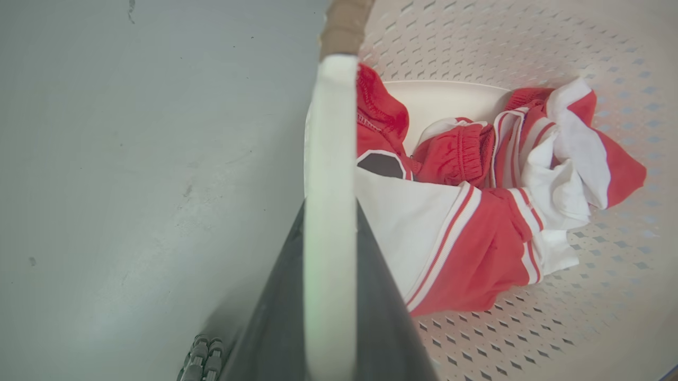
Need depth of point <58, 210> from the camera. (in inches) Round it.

About 14 inches from the camera.

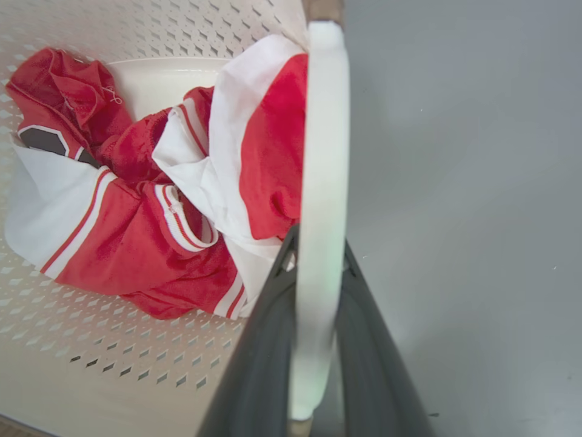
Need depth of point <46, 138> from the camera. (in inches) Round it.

About 9 inches from the camera.

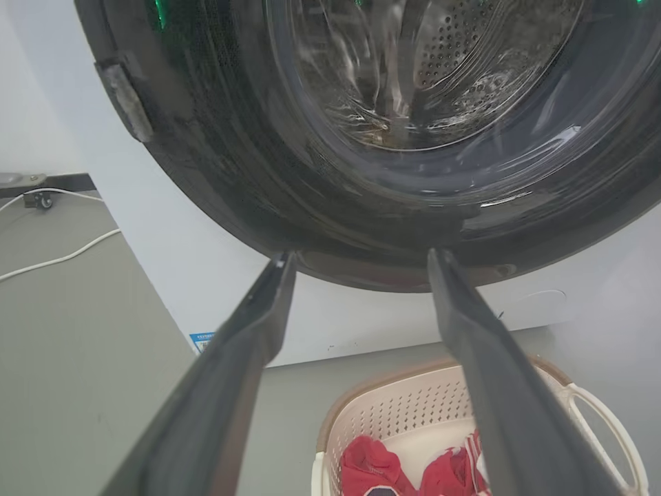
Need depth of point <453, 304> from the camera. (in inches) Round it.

About 3 inches from the camera.

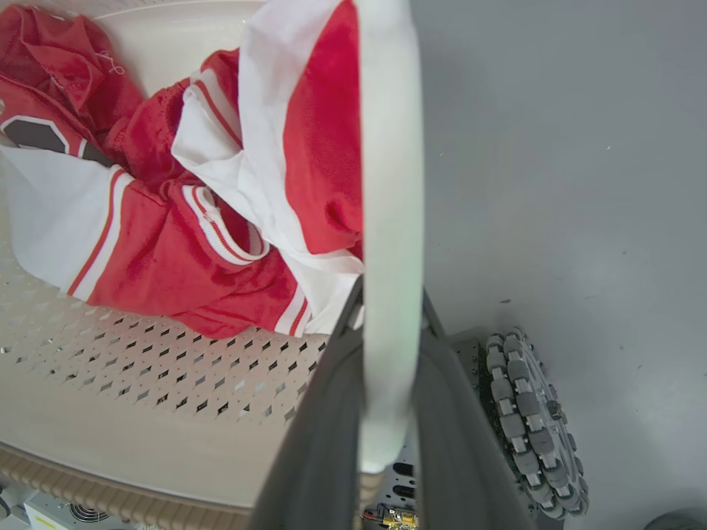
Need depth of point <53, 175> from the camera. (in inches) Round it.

About 9 inches from the camera.

